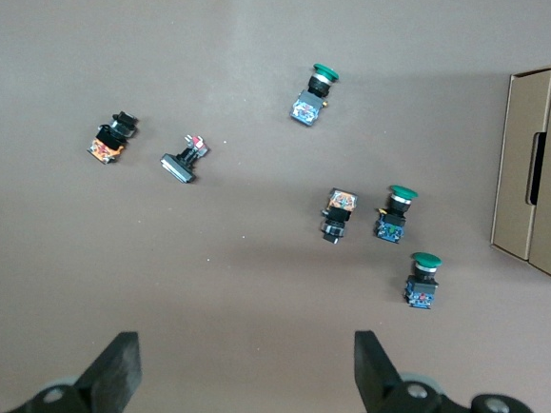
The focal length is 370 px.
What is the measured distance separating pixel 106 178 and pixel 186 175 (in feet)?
0.454

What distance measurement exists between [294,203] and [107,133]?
0.287 m

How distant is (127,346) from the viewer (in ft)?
0.445

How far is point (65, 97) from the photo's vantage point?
53.7 centimetres

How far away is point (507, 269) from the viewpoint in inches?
22.35

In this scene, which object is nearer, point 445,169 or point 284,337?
point 445,169

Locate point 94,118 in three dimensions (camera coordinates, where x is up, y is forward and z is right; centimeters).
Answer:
(13.1, 54.1, -26.9)

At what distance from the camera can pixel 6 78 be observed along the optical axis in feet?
1.751

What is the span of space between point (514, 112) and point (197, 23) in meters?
0.456

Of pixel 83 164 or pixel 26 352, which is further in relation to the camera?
pixel 26 352

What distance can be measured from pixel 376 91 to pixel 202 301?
16.35 inches

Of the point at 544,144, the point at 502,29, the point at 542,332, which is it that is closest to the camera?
the point at 544,144

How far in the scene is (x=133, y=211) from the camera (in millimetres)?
567

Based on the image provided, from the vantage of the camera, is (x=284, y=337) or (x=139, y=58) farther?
(x=284, y=337)

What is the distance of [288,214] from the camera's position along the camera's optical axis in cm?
56.0

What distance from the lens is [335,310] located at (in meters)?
0.589

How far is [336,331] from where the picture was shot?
596 millimetres

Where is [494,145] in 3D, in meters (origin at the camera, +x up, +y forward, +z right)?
(0.088, 0.532, 0.315)

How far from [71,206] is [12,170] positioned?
0.105 meters

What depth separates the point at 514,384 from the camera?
60.5 cm

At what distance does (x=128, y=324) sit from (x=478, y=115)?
0.629m

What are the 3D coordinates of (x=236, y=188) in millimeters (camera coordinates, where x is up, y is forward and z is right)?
(26, 555, -59)

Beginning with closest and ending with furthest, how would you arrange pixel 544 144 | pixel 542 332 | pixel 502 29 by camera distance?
pixel 544 144, pixel 502 29, pixel 542 332
